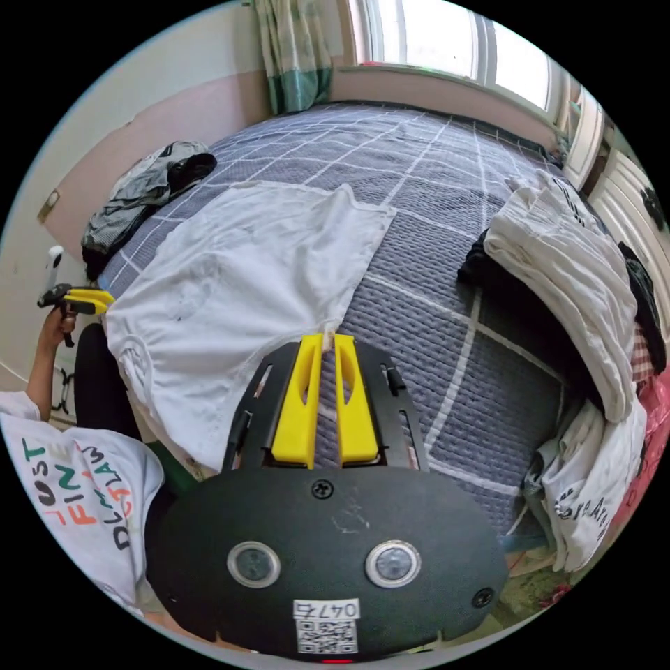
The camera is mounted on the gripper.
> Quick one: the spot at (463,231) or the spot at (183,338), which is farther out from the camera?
The spot at (463,231).
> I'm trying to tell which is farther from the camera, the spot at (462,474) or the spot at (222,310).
The spot at (222,310).
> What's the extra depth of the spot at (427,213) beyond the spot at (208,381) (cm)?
About 6.5 centimeters.
